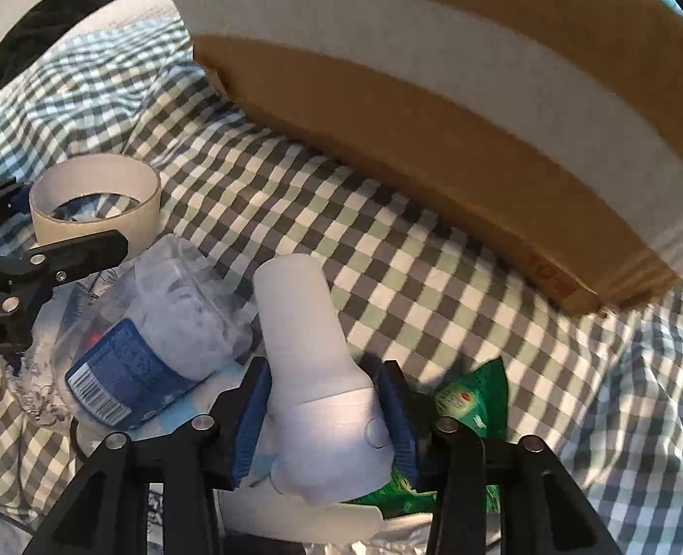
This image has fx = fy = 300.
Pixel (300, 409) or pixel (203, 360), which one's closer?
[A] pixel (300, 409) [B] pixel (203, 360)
A
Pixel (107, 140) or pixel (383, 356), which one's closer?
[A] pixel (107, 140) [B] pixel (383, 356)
B
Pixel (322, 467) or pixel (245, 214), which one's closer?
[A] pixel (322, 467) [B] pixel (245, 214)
A
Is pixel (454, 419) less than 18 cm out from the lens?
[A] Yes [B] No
A
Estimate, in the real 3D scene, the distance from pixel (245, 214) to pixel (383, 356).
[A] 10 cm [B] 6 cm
A
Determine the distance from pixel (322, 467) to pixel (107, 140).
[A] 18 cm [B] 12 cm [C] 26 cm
C
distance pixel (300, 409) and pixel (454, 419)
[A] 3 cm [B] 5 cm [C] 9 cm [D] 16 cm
B
